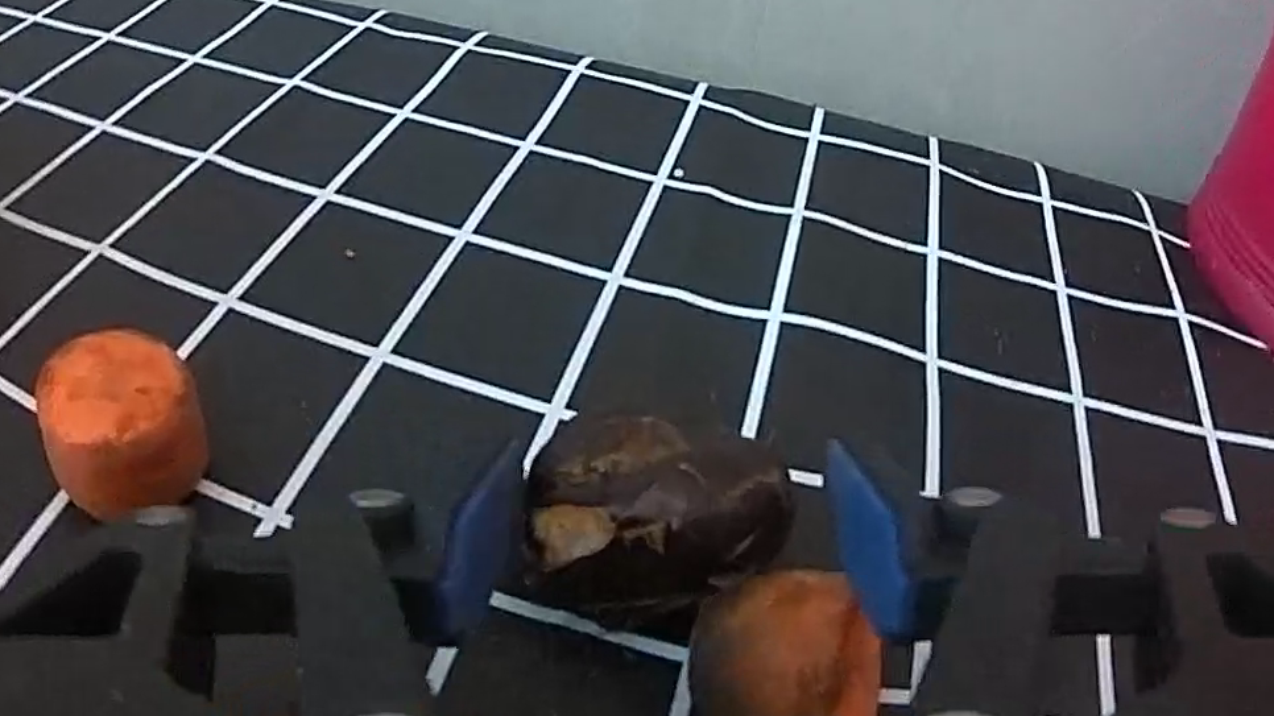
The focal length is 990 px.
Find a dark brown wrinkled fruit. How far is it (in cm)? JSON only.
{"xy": [644, 517], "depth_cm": 14.0}
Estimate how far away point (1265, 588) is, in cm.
7.3
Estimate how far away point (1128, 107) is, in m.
0.333
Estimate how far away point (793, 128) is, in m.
0.310
